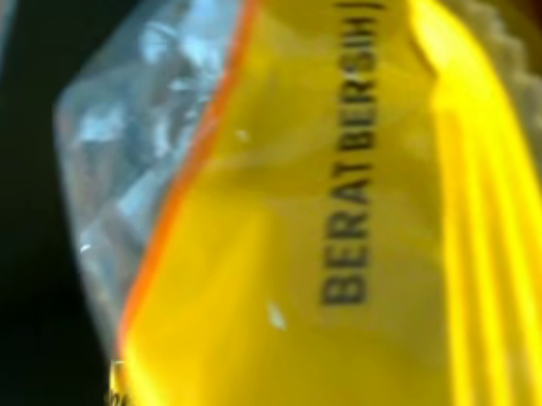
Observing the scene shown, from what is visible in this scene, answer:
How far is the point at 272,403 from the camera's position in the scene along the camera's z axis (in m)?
0.050

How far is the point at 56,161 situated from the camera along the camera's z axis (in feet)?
0.327

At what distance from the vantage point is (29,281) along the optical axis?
5.05 inches

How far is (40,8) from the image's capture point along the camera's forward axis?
0.075m

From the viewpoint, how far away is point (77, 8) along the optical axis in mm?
78

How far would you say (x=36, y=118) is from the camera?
90 mm

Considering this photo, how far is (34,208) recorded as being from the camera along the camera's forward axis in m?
0.107

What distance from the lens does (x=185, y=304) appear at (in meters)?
0.055
